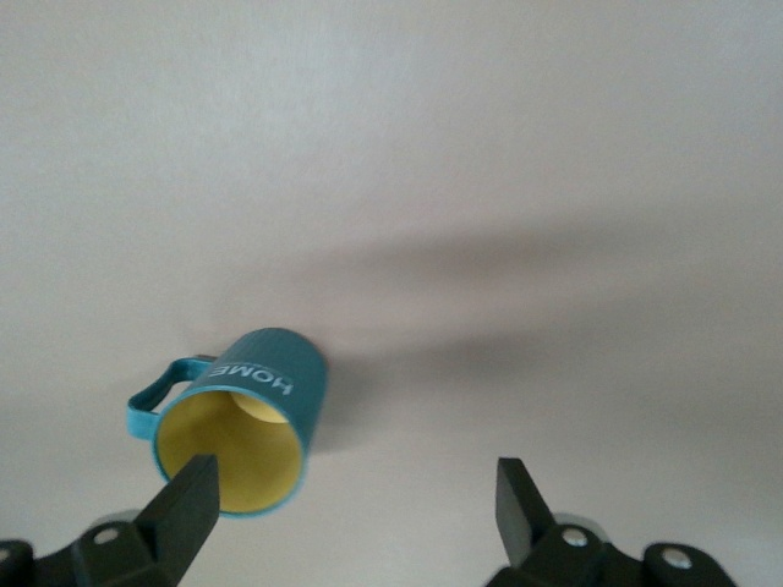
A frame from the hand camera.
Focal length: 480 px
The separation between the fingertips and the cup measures 18.6 centimetres.
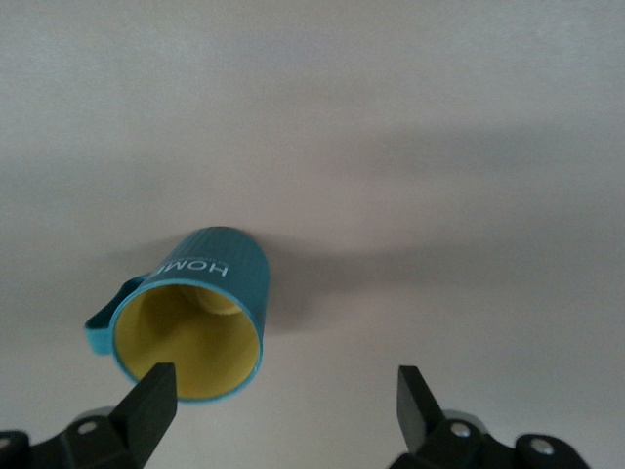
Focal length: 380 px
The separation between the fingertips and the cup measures 15.3 centimetres.
